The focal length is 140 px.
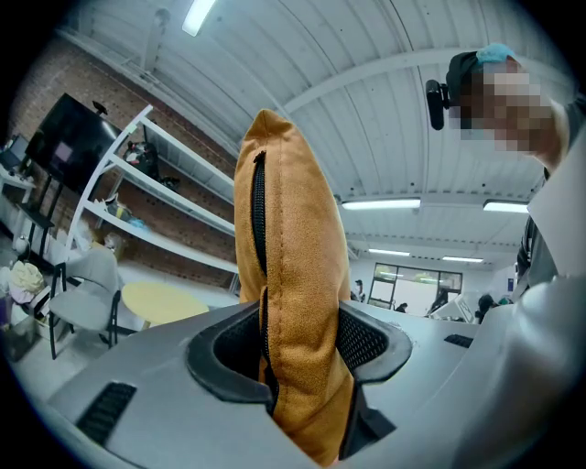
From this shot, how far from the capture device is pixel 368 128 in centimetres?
125.7

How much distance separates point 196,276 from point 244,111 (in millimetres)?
2366

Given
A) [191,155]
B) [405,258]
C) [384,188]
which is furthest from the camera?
[405,258]

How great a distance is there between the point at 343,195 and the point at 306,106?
173.7cm

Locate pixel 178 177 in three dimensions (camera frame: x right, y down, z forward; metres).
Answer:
(-1.511, -0.740, 1.389)

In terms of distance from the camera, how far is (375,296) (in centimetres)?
478.4

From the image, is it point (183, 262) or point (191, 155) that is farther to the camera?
point (183, 262)

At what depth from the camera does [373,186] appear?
6.876 ft

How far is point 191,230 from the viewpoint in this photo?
1598 millimetres

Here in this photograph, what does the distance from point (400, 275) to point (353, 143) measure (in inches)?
205.07

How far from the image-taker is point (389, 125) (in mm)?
1109

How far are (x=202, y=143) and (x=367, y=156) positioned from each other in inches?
92.12

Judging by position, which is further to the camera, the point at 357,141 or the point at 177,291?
the point at 357,141

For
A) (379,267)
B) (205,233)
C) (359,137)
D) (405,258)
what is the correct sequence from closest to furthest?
1. (359,137)
2. (205,233)
3. (405,258)
4. (379,267)

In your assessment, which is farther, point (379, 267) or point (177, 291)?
point (379, 267)

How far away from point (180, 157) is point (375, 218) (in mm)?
3624

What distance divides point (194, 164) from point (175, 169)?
52.2cm

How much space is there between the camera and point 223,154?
1.835m

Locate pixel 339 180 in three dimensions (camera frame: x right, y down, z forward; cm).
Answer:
(76.4, -94.4, 227.7)

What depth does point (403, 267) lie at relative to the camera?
14.807 ft

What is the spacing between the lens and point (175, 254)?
1.443 m

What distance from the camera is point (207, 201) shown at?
1.727 meters

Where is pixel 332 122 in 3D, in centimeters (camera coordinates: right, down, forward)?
(44.1, -133.5, 134.7)
